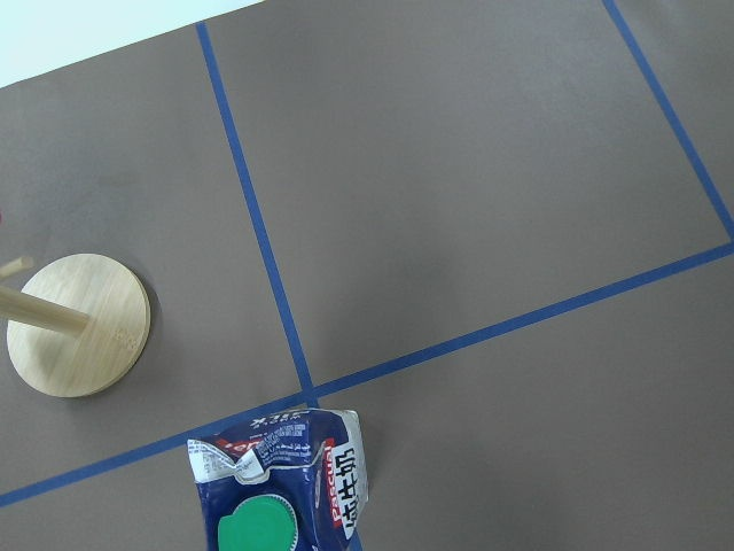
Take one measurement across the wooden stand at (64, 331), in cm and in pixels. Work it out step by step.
Actual size ≈ 13.0 cm
Edge pixels: (10, 358), (145, 293)
Size in the image = √((145 − 10)² + (358 − 293)²) = 150 px
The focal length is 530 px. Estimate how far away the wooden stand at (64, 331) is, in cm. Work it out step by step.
Distance = focal length × actual size / size in the image = 530 × 13.0 / 150 = 45.9 cm
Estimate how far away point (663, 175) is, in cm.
48.7
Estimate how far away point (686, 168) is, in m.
0.487
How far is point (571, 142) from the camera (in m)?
0.500
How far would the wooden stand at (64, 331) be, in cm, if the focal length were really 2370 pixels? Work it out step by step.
Distance = focal length × actual size / size in the image = 2370 × 13.0 / 150 = 205.4 cm
